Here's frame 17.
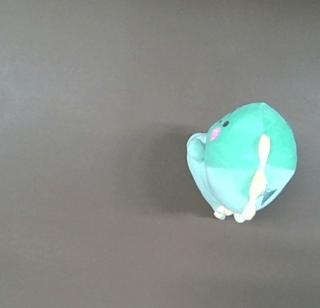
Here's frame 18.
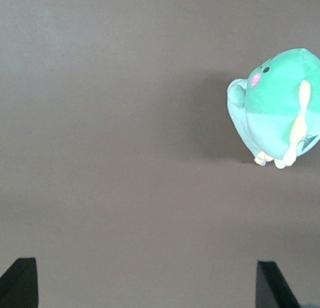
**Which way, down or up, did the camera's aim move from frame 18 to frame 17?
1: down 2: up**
2

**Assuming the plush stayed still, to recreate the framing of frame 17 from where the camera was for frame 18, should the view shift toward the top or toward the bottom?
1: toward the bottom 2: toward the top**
2

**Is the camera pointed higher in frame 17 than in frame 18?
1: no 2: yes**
2

